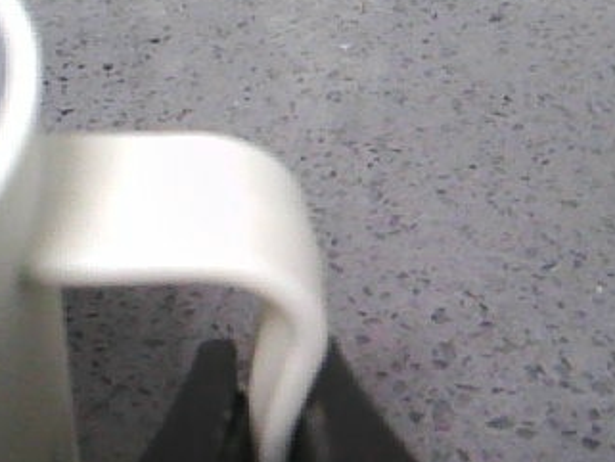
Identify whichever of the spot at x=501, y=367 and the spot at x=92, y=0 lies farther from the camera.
spot at x=92, y=0
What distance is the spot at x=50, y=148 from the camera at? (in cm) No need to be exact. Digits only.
9
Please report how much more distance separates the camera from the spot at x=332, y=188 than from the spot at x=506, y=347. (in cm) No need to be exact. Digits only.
3
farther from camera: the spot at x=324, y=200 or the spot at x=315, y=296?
spot at x=324, y=200
